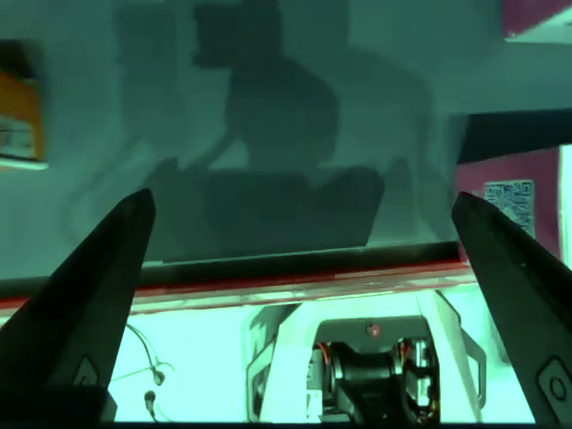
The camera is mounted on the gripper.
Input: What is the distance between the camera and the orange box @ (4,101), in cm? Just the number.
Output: 14.0
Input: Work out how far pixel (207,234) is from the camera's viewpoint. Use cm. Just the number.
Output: 16.7
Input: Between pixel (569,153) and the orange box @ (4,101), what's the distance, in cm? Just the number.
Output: 19.6
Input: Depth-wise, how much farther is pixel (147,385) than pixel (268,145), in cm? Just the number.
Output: 84.9
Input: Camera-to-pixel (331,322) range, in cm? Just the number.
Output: 87.6
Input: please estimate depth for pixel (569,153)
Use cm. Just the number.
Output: 12.8
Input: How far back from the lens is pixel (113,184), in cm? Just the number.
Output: 16.4
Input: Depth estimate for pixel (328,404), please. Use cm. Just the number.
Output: 91.2
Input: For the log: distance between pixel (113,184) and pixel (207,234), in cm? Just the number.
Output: 4.5
